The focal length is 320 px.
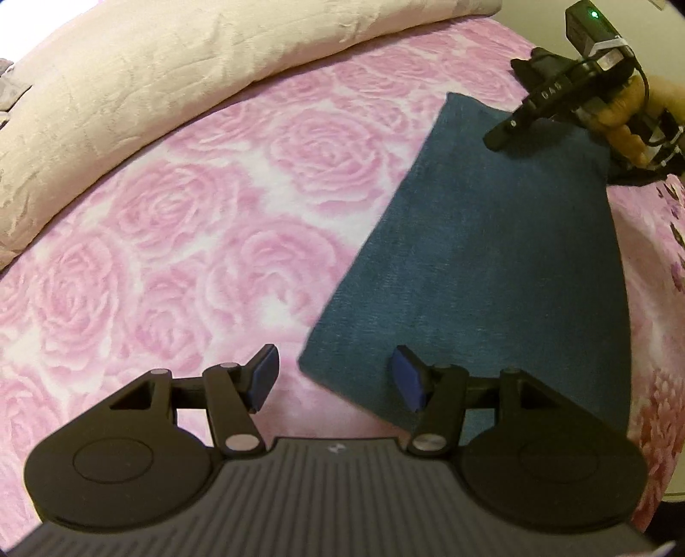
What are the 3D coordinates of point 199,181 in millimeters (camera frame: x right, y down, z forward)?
(-131, -90, 280)

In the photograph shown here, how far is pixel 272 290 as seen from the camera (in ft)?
0.79

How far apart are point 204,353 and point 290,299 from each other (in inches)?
3.03

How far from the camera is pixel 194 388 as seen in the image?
8.9cm

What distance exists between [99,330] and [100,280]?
0.155 ft

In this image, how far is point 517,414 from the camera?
64 millimetres

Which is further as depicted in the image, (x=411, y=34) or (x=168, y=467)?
(x=411, y=34)

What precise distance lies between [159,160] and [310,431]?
0.30 m

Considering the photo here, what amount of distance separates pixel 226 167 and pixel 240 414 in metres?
0.27

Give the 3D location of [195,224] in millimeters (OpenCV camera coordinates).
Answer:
(-123, -44, 261)

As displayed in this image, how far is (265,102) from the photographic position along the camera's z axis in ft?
1.09

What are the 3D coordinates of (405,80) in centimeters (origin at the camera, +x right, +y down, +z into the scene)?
(9.8, -27.1, 38.1)

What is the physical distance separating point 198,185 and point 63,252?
0.540ft

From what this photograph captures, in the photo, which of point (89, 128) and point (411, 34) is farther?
point (411, 34)

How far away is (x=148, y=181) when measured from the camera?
277mm

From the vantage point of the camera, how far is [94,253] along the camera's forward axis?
0.793 ft

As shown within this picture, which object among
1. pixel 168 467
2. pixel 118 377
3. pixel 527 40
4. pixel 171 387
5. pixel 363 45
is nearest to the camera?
pixel 168 467

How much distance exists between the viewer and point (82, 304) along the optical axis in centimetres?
22.1

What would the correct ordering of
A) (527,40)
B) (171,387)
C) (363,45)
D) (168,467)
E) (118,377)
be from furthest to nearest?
(527,40) → (363,45) → (118,377) → (171,387) → (168,467)

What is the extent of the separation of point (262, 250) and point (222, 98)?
20.3cm

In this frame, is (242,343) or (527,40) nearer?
(242,343)

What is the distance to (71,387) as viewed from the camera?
190 mm

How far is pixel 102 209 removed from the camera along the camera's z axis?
0.852 ft
